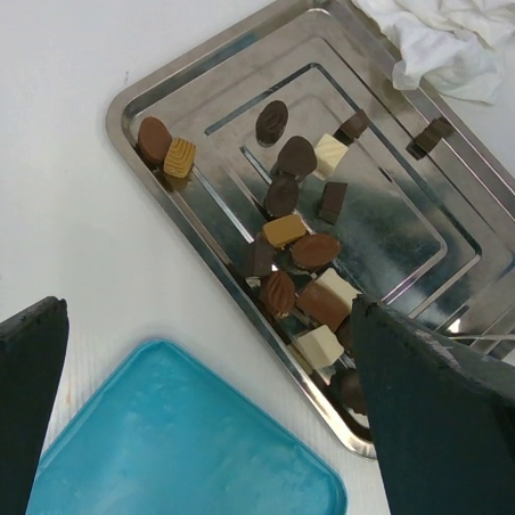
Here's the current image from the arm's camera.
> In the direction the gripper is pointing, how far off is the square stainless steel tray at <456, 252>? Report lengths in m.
0.168 m
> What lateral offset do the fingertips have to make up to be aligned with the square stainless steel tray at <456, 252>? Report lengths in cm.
20.2 cm to the right
